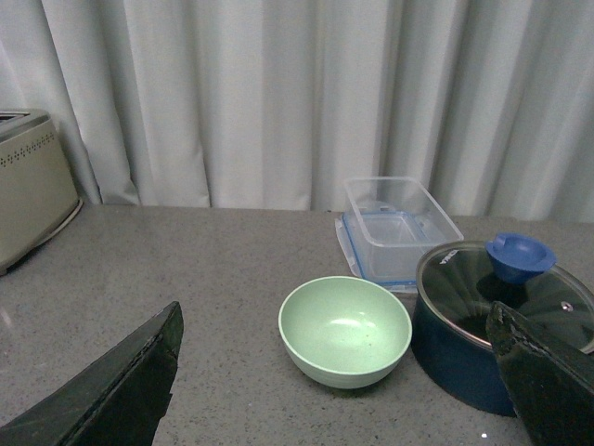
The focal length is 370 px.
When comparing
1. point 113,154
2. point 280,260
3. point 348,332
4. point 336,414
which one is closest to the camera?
point 336,414

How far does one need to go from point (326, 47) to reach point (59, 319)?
1.759 ft

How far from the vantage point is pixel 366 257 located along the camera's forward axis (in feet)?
1.621

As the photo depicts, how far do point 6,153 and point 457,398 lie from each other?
65.9 centimetres

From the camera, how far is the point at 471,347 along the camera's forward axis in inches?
13.03

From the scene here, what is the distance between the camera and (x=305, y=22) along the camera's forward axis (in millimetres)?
548

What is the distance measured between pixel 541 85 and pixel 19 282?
33.78 inches

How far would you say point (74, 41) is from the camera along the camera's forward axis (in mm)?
545

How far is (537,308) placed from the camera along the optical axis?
0.363 meters

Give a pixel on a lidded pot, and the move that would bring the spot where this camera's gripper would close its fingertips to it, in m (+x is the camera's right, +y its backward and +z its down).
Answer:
(456, 362), offset (0.145, -0.253, 0.108)

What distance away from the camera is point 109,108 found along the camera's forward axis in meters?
0.615

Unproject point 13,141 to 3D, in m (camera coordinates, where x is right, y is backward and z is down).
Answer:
(-0.414, -0.534, -0.125)

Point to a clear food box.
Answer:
(398, 223)

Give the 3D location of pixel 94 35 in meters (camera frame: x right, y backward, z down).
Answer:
(-0.309, -0.557, -0.291)

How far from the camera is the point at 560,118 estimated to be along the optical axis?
23.62 inches

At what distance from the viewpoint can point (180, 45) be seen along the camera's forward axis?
56.3cm

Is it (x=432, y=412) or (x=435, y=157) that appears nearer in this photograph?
(x=432, y=412)

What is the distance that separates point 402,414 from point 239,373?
171 mm

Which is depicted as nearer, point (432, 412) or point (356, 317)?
point (432, 412)
